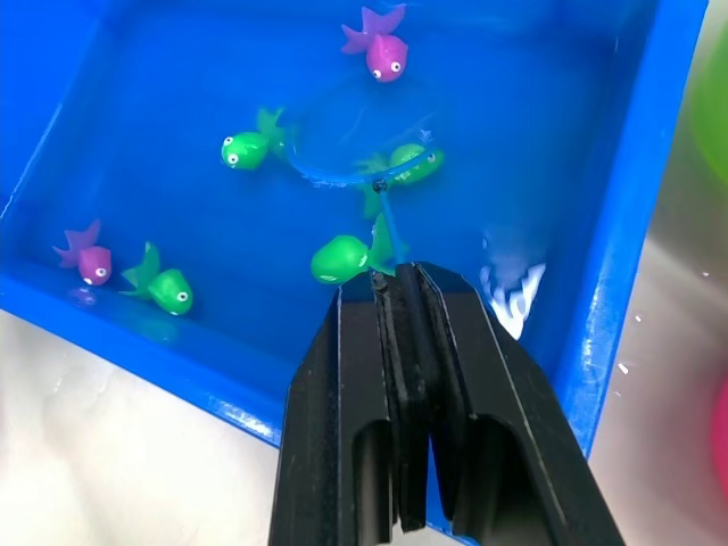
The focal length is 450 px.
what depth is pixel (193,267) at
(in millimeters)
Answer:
I'd estimate 200 millimeters.
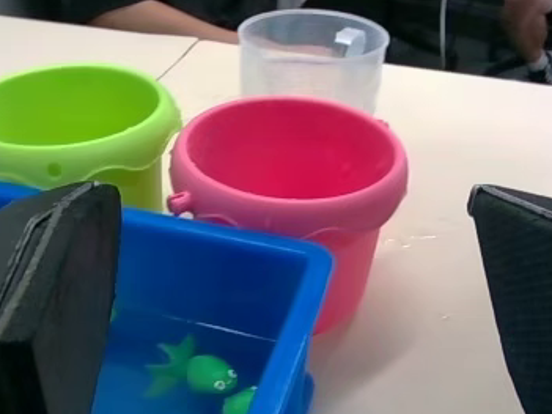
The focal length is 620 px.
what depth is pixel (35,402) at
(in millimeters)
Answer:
I'd estimate 60 millimeters.
